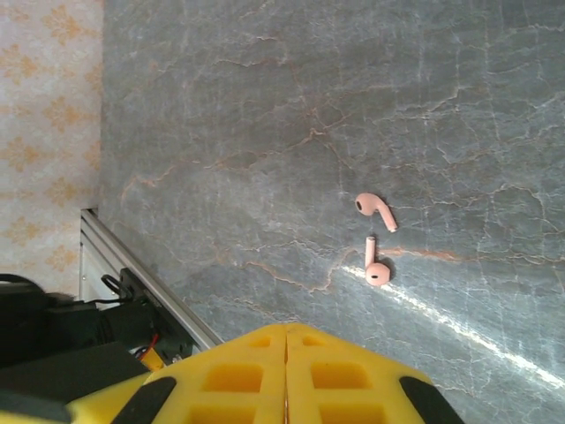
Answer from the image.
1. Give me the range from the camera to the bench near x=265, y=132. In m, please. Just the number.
0.303
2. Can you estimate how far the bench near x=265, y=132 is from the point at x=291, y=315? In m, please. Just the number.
0.162
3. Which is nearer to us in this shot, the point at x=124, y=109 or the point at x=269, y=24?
point at x=269, y=24
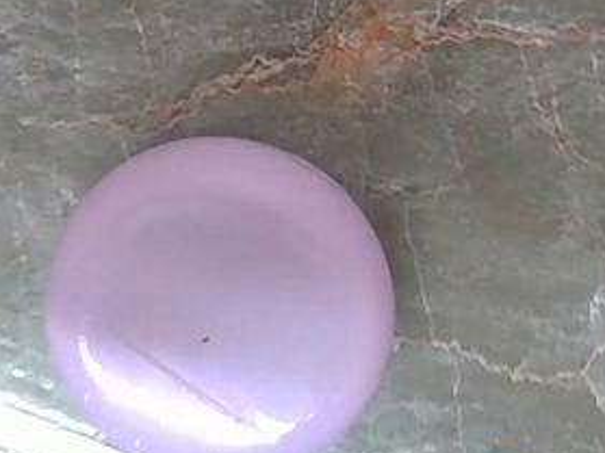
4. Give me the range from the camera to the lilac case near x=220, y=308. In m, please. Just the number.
0.112
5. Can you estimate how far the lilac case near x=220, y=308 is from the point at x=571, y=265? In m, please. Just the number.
0.053
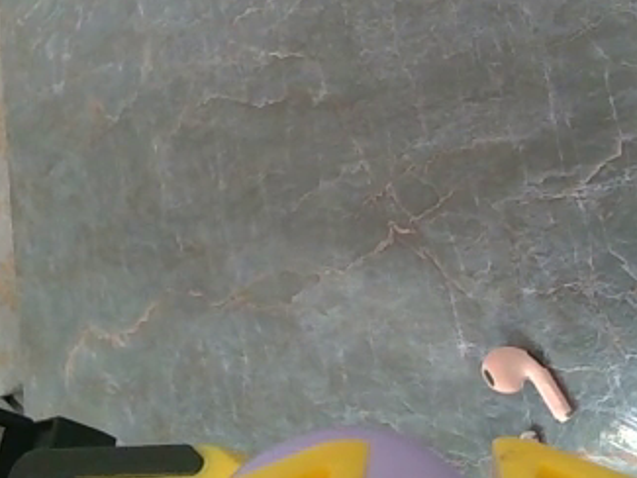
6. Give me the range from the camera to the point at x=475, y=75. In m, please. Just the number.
0.255
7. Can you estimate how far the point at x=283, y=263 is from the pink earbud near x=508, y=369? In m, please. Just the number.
0.141
